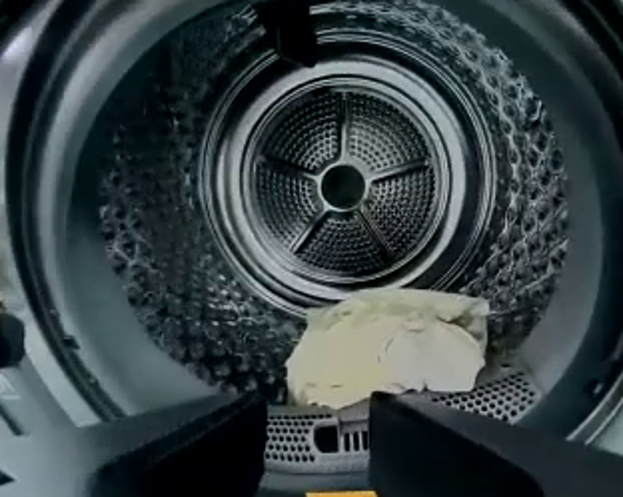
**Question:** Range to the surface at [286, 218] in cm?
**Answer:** 65.6

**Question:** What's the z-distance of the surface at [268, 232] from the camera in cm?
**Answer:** 66.8

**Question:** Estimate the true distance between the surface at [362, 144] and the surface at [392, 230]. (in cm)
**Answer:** 18.9

